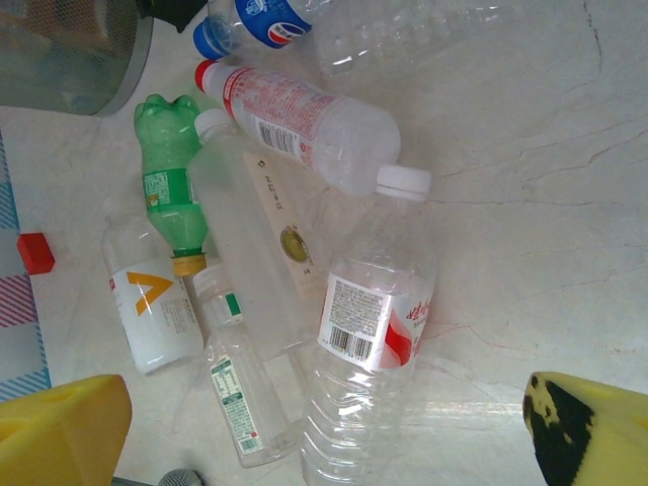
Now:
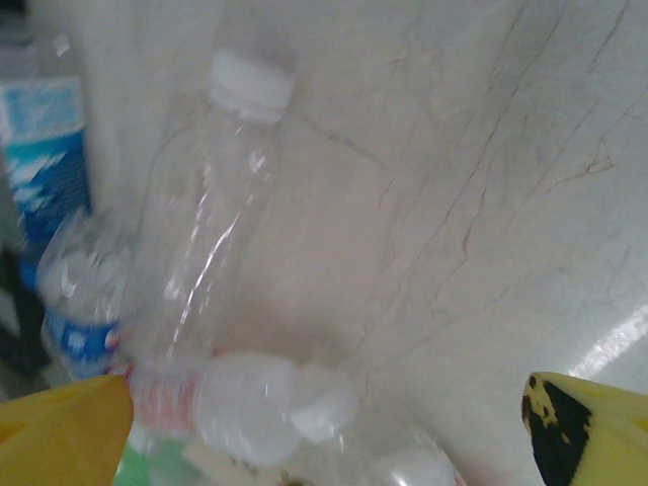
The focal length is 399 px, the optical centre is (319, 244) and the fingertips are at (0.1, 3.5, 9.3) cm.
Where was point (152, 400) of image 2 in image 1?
[279, 90]
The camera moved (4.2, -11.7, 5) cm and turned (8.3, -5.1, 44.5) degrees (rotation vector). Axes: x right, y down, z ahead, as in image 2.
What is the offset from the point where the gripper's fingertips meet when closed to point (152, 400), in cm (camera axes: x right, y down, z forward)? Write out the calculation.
In image 1: (279, 90)
Lens distortion: small
Without the rotation = (279, 90) rotated by (-8.3, 5.1, -44.5) degrees = (241, 205)
Disparity in y = 205 − 400 = -195 px
Pixels from centre = 205 − 244 = -39 px
Depth = (focal length × move down − pixels from centre × move ahead) / disparity = (399 × (-11.7) − (-39) × 5) / (-195) = (-4668.3 − (-195)) / (-195) = -4473.3 / (-195) = 22.9 cm
Right of the camera = (x − centre x) × depth / focal length = (152 − 319) × 22.9 / 399 = -9.6 cm
Down from the camera = (y − centre y) × depth / focal length = (400 − 244) × 22.9 / 399 = 9.0 cm
Offset = (right, down, depth) − fingertips = (-9.6, 9.0, 22.9) − (0.1, 3.5, 9.3) = (-9.7, 5.5, 13.6) cm
If I closed now, would that point be between the fingertips? no
